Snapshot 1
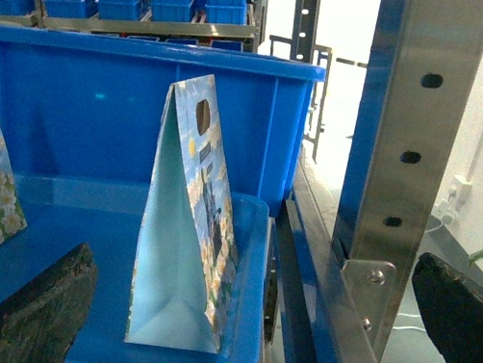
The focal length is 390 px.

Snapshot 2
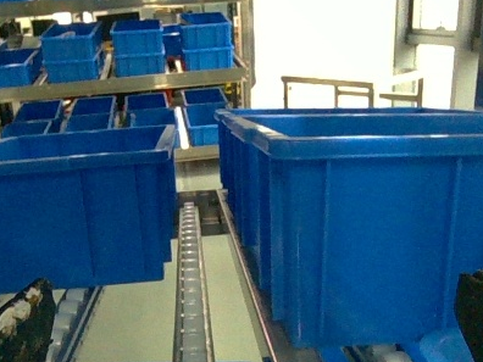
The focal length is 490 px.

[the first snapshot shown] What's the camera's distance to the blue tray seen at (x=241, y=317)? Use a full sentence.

The distance between the lens and the blue tray seen at (x=241, y=317) is 8.6in.

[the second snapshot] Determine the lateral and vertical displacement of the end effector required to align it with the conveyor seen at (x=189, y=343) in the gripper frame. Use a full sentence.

Aligning the claw with the conveyor seen at (x=189, y=343) in the end effector's frame takes 1.3in to the left and 12.4in down.

